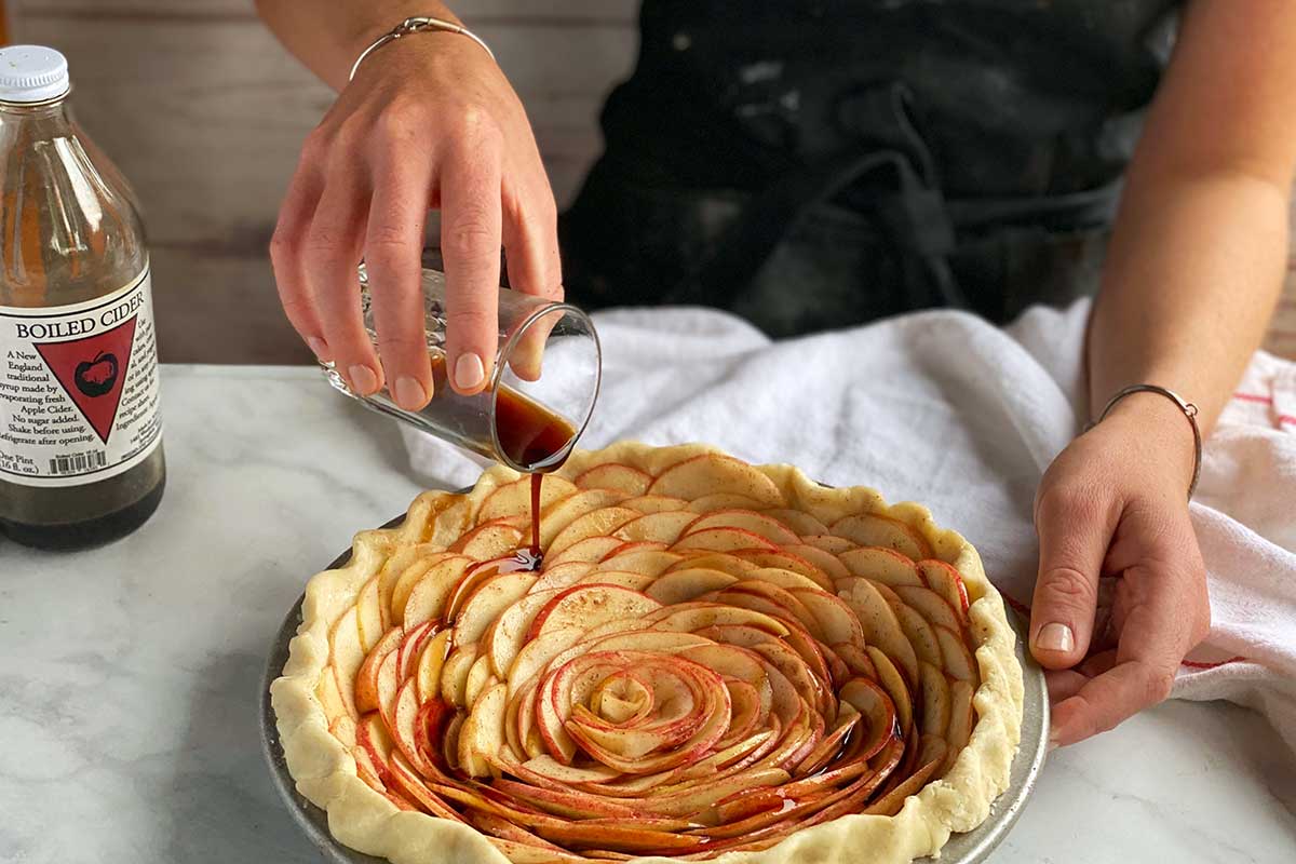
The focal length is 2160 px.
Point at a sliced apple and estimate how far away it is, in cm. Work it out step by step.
Location: (591, 608)
Edges: (531, 622), (659, 603)
Apparent size = sqrt((659 - 531)^2 + (622 - 603)^2) = 129 px
Physical size ≈ 4.5 cm
Distance = focal length * physical size / apparent size = 2160 * 4.5 / 129 = 75.3 cm
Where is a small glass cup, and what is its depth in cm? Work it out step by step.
Location: (517, 383)
Edges: (323, 363), (597, 394)
Apparent size = sqrt((597 - 323)^2 + (394 - 363)^2) = 276 px
Physical size ≈ 9.5 cm
Distance = focal length * physical size / apparent size = 2160 * 9.5 / 276 = 74.3 cm
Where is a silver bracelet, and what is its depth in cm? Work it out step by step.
Location: (415, 28)
Edges: (355, 58), (471, 30)
Apparent size = sqrt((471 - 355)^2 + (58 - 30)^2) = 119 px
Physical size ≈ 4.5 cm
Distance = focal length * physical size / apparent size = 2160 * 4.5 / 119 = 81.7 cm
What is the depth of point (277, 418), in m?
0.921
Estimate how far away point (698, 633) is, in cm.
75.3
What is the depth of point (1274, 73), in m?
0.940
